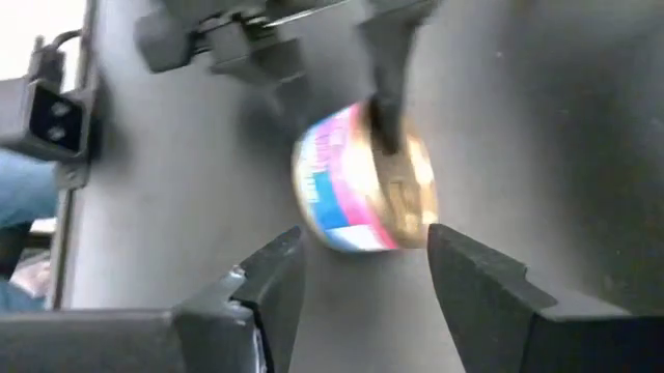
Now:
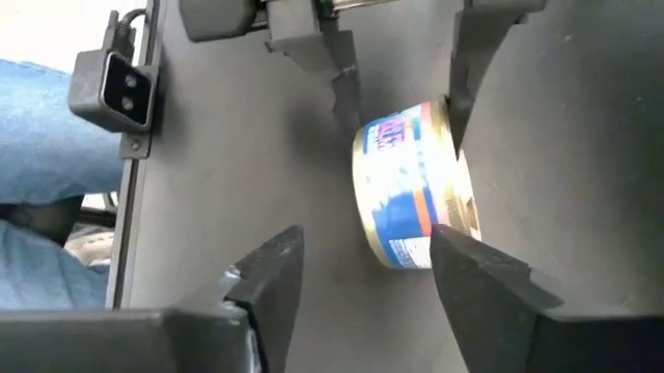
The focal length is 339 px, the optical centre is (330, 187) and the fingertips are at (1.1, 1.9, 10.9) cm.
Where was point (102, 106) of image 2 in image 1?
[27, 137]
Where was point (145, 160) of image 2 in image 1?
[83, 188]
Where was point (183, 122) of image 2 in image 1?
[125, 145]
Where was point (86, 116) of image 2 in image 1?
[11, 147]
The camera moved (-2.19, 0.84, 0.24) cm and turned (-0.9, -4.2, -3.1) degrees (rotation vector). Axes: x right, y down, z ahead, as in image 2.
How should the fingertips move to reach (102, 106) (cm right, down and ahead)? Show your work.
In image 1: (27, 137)
Lens distortion: small
With the camera's turn undone = (27, 137) rotated by (0.9, 4.2, 3.1) degrees = (71, 120)
Parallax in x = 71 - 102 = -31 px
Pixels from centre = 71 - 330 = -259 px
Depth = (focal length * move right - pixels from centre * move ahead) / parallax = (339 * (-2.19) - (-259) * 0.24) / (-31) = (-742.41 - (-62.16)) / (-31) = -680.25 / (-31) = 21.9 cm
Right of the camera ≈ -14.9 cm
Down from the camera ≈ -5.3 cm
From the fingertips = (right, down, depth) - fingertips = (-14.9, -5.3, 21.9) - (1.1, 1.9, 10.9) = (-16.0, -7.2, 11.0) cm
Would closing now pinch that exact spot? no
